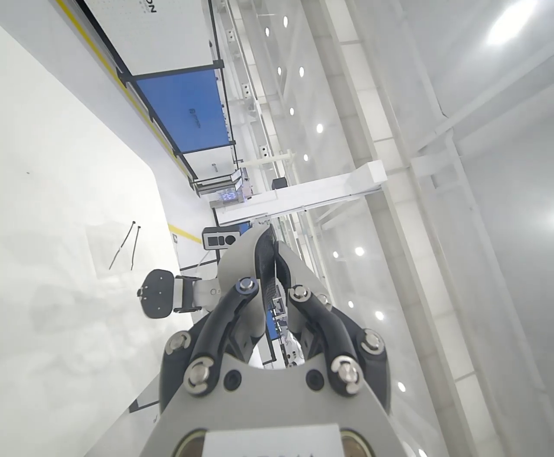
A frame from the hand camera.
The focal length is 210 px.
Work out which of the spot at x=214, y=81 and the desk at x=64, y=194 is closer to the camera.
Answer: desk at x=64, y=194
Work out which of the spot at x=183, y=149 and the spot at x=256, y=77 is closer to the camera.
Answer: spot at x=183, y=149
Work out which of the spot at x=470, y=113 and the spot at x=267, y=53 is closer to the camera.
Answer: spot at x=470, y=113
The spot at x=256, y=77 and the desk at x=64, y=194: distance? Use metres. Number only.
Answer: 5.97
How far away from the viewer does the spot at x=425, y=132 sit? Use metres. Number only.
Answer: 2.78
How far away does the spot at x=464, y=434 sit from the point where this was shot? Use metres. Number only.
Answer: 2.55
